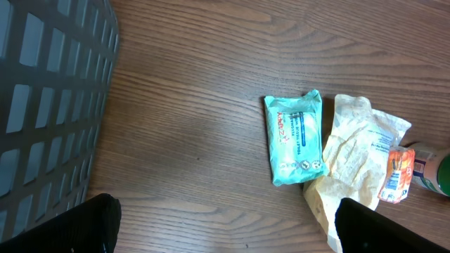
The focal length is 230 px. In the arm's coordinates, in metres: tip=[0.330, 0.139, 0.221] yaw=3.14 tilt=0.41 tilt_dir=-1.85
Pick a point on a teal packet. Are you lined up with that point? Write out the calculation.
Teal packet: at (292, 113)
Going straight down, the gripper lands at: (206, 140)
Error right in the picture: about 0.113 m
Error up in the picture: about 0.039 m
Picture right, in the arm's axes = (cos(yaw), sin(yaw)) = (cos(3.14), sin(3.14)) = (-1.000, 0.002)
Picture up, in the arm's axes = (-sin(yaw), cos(yaw)) = (-0.002, -1.000)
Move = error right * picture right + error up * picture up = 0.113 * (-1.000, 0.002) + 0.039 * (-0.002, -1.000) = (-0.113, -0.039) m
Goal = tip + move = (0.330, 0.139) + (-0.113, -0.039) = (0.217, 0.100) m
Distance to move = sqrt((-0.113)^2 + (-0.039)^2) = 0.120 m
Lined up (within 0.02 m)? 0.120 >= 0.02, so no
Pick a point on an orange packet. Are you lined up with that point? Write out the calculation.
Orange packet: at (392, 193)
Going straight down, the gripper lands at: (206, 140)
Error right in the picture: about 0.254 m
Error up in the picture: about -0.070 m
Picture right, in the arm's axes = (cos(yaw), sin(yaw)) = (cos(3.14), sin(3.14)) = (-1.000, 0.002)
Picture up, in the arm's axes = (-sin(yaw), cos(yaw)) = (-0.002, -1.000)
Move = error right * picture right + error up * picture up = 0.254 * (-1.000, 0.002) + (-0.070) * (-0.002, -1.000) = (-0.254, 0.071) m
Goal = tip + move = (0.330, 0.139) + (-0.254, 0.071) = (0.076, 0.210) m
Distance to move = sqrt((-0.254)^2 + 0.071^2) = 0.264 m
Lined up (within 0.02 m)? 0.264 >= 0.02, so no
